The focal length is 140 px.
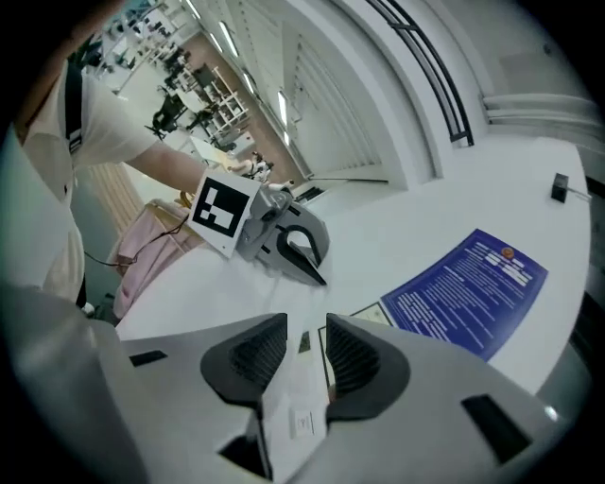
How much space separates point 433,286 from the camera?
31.0cm

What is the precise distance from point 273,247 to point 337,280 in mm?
428

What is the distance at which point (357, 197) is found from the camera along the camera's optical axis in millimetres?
1250

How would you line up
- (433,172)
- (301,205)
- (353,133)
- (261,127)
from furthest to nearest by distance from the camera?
1. (261,127)
2. (353,133)
3. (433,172)
4. (301,205)

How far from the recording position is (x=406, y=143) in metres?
0.72

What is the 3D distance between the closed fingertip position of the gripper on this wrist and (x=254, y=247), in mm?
108

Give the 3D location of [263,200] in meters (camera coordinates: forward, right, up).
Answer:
(0.143, -0.046, 0.045)

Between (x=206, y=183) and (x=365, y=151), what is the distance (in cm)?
191.1

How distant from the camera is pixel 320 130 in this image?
2209mm

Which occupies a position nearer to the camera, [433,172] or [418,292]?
[418,292]

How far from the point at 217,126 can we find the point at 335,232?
6312 mm

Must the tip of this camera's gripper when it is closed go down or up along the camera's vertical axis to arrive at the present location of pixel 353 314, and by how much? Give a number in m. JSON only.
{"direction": "down", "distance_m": 0.161}

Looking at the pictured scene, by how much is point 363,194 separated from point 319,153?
2612mm

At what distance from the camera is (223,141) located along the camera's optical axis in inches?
167.06

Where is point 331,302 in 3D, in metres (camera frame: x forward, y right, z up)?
(0.479, 0.085, -0.206)

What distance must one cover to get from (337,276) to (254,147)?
6074mm

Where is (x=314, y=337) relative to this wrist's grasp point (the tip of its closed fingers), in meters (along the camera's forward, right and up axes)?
(0.287, 0.029, -0.235)

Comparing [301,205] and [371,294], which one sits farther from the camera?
[371,294]

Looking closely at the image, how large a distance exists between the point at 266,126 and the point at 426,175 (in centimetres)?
596.3

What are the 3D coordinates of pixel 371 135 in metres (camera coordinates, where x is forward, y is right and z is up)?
(0.866, 0.477, 0.806)

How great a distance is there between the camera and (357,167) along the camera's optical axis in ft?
6.13

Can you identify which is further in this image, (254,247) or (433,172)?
(433,172)

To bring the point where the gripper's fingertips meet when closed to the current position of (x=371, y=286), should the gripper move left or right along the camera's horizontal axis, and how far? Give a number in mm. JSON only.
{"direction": "right", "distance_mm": 222}

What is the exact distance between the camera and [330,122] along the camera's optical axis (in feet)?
5.68

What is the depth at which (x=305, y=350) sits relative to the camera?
0.37 m

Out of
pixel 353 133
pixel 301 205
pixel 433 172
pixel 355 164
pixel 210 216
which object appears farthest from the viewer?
pixel 355 164

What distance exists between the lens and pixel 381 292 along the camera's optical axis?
15.82 inches
